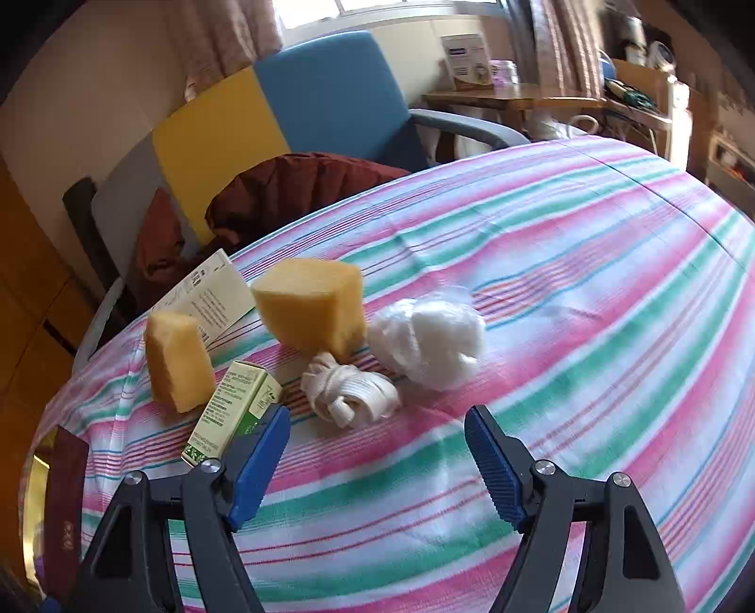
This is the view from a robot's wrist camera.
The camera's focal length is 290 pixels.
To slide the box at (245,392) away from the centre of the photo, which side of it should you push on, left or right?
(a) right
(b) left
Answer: a
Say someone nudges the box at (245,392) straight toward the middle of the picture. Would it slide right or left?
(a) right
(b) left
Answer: a
